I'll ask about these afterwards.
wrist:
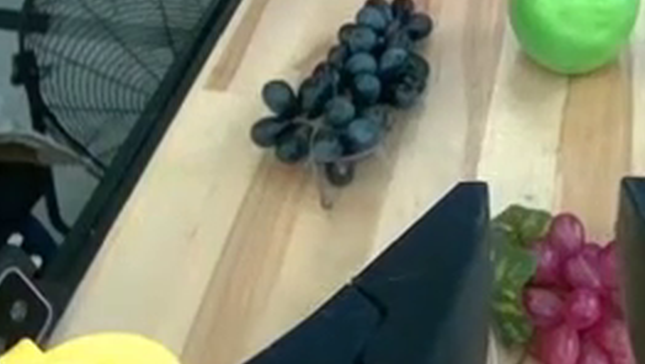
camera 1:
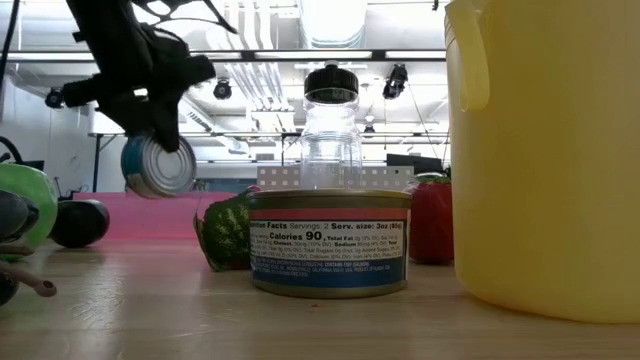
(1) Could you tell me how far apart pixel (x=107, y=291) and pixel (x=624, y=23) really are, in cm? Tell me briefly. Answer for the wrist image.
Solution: About 31.5 centimetres.
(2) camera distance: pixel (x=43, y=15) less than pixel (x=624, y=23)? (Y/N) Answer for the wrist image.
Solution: N
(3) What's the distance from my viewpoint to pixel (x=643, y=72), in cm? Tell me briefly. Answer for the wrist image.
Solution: 48.0 centimetres.
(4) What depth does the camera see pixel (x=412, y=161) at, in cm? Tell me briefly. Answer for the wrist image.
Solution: Maybe 46.2 centimetres.
